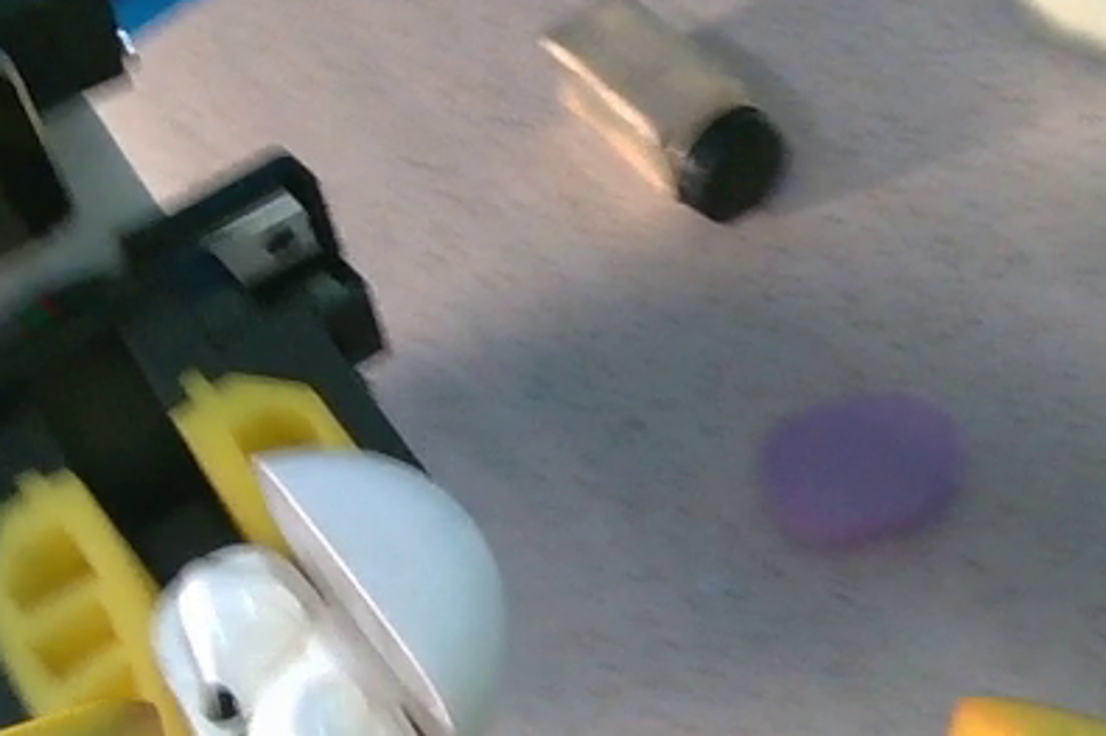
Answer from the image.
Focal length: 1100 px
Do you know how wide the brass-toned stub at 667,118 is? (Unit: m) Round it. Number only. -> 0.04
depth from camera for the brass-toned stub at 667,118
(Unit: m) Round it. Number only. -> 0.39
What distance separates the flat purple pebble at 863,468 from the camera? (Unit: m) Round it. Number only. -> 0.32
